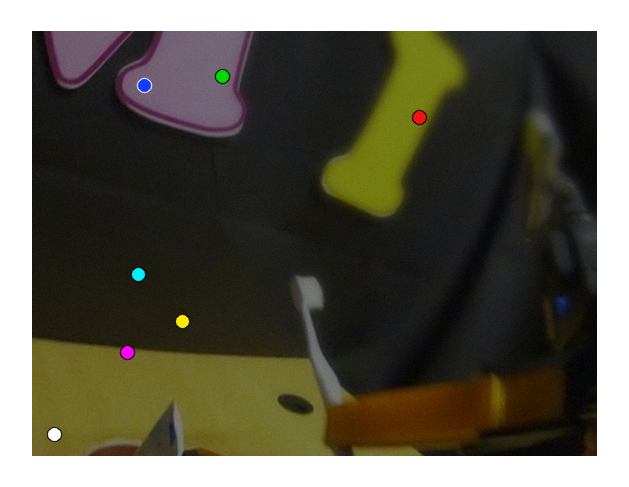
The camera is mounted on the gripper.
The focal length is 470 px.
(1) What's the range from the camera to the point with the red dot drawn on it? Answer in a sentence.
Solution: From where the picture was taken, the point with the red dot drawn on it is about 653mm away.
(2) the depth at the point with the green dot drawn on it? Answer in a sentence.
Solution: From the lens, the point with the green dot drawn on it is about 455mm away.
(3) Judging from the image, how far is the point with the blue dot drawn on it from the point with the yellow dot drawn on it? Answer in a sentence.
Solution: The point with the blue dot drawn on it and the point with the yellow dot drawn on it are 333mm apart.
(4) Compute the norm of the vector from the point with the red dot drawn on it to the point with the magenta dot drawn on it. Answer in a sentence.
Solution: The straight-line distance between the point with the red dot drawn on it and the point with the magenta dot drawn on it is 545mm.
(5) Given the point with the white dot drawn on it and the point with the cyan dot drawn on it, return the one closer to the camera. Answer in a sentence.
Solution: Between the point with the cyan dot drawn on it and the point with the white dot drawn on it, the nearer to the camera turns out to be the point with the white dot drawn on it.
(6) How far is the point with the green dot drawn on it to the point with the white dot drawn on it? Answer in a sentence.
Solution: Straight-line distance, the point with the green dot drawn on it to the point with the white dot drawn on it: 434mm.
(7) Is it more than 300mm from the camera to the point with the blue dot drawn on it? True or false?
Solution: True.
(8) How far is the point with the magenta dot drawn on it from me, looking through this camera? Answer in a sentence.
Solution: Measured from the camera, the point with the magenta dot drawn on it is 543mm away.
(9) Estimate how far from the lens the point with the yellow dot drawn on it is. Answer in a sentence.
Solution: Looking through the camera, the point with the yellow dot drawn on it is about 571mm away.
